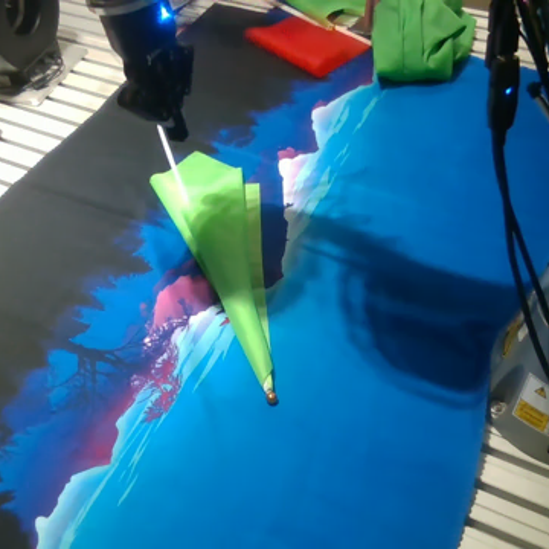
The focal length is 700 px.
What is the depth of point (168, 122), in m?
0.804
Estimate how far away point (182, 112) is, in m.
0.817
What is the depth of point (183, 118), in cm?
82.2
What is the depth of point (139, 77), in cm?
73.9
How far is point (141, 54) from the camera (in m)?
0.731
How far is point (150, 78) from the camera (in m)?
0.753
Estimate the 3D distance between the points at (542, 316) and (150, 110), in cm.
46.1
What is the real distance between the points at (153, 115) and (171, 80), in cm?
5.7
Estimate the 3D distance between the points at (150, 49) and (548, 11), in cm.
39.1
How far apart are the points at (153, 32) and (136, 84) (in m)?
0.060
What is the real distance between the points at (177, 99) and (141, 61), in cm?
7.8
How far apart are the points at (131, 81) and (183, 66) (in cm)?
8.9
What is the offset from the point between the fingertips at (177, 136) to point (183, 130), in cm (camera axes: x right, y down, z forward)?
0.8, -0.6, -0.5
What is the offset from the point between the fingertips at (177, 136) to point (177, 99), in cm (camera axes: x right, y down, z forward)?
0.4, -3.5, -3.5
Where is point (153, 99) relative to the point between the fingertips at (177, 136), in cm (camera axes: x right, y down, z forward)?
-2.0, -3.0, -5.4
